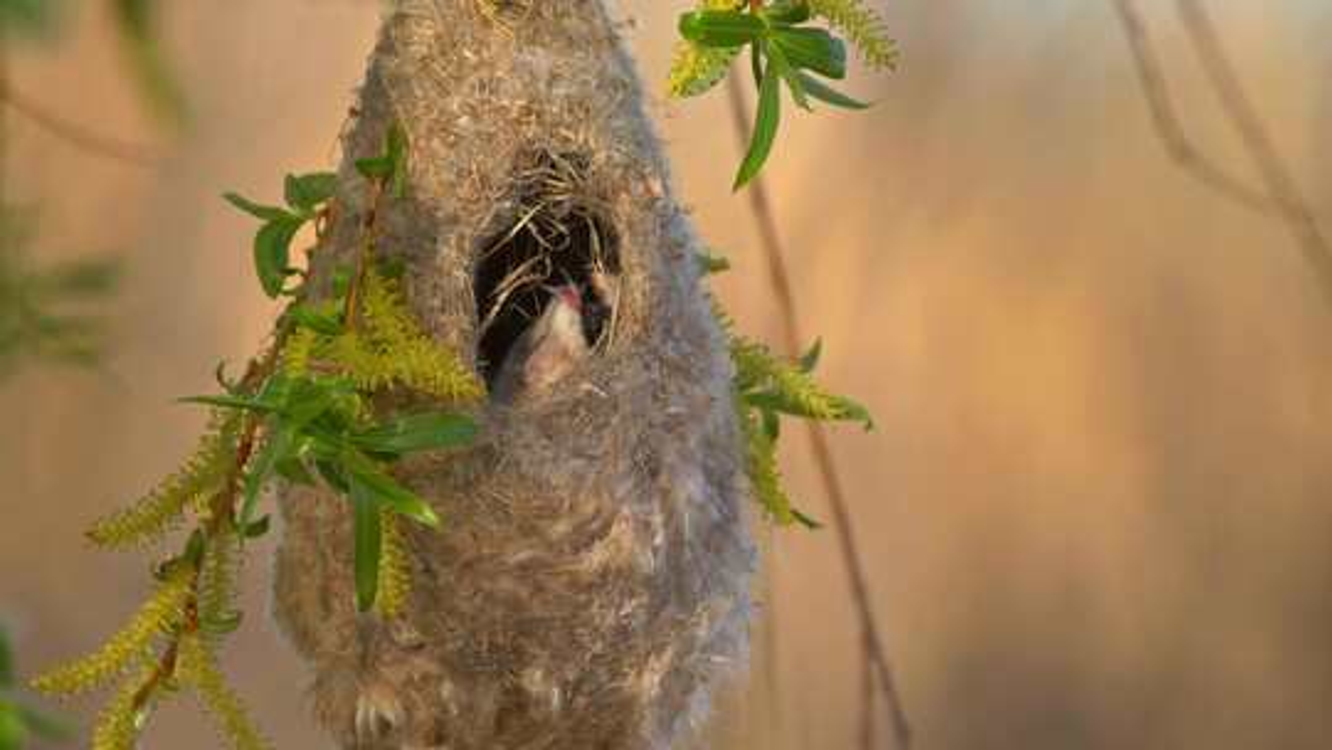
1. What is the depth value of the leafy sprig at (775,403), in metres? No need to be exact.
0.61 metres
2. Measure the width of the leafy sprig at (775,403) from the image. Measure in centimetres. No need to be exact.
3 centimetres
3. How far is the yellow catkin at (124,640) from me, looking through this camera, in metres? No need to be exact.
0.53 metres
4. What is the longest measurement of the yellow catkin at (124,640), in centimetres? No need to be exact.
4 centimetres
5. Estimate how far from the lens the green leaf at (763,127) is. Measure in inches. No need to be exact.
20 inches
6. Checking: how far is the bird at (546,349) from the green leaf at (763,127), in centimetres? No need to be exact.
10 centimetres
